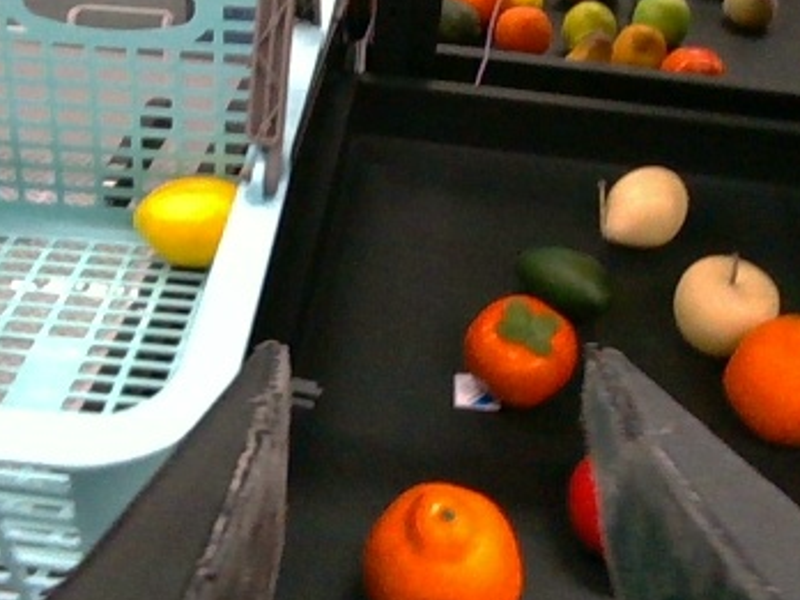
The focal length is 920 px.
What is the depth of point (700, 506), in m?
0.073
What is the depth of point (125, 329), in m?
0.541
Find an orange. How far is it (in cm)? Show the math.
Position in the image: (440, 552)
Endpoints: (364, 566), (522, 566)
Apparent size = 522 - 364 = 158 px
Actual size ≈ 9.3 cm
Distance from the camera = focal length · actual size / apparent size = 920 · 9.3 / 158 = 54.2 cm
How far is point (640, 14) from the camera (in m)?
1.337
